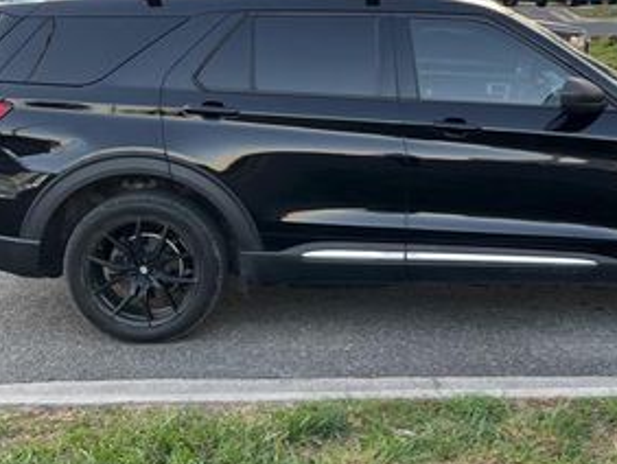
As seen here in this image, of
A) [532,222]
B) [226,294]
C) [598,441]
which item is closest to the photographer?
[598,441]

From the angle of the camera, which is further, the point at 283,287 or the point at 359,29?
the point at 283,287

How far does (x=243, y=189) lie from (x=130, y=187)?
0.58 m

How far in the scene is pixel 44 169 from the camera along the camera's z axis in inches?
204

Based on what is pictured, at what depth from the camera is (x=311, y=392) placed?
172 inches

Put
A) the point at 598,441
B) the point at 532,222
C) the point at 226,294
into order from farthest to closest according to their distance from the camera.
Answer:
the point at 226,294, the point at 532,222, the point at 598,441

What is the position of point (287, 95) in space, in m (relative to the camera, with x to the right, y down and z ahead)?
(-0.10, -0.66, 5.07)

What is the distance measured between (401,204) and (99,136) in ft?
4.83

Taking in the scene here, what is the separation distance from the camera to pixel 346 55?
5.09 metres

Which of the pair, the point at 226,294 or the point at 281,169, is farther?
the point at 226,294

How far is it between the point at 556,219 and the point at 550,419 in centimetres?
128

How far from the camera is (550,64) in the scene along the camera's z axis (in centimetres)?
493

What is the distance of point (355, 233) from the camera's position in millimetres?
5045

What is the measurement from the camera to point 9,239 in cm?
527

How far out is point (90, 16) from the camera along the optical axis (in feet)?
17.4

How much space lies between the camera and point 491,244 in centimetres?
496

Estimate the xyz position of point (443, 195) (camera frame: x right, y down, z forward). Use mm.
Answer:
(642, -172, 4960)

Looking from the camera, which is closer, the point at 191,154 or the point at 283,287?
the point at 191,154

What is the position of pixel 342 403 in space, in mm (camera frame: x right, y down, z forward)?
(139, 672, 4178)

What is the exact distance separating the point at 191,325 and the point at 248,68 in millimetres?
1273

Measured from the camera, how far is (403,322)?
5.41 meters

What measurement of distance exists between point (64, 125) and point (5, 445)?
1.72 m

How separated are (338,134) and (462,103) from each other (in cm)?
61
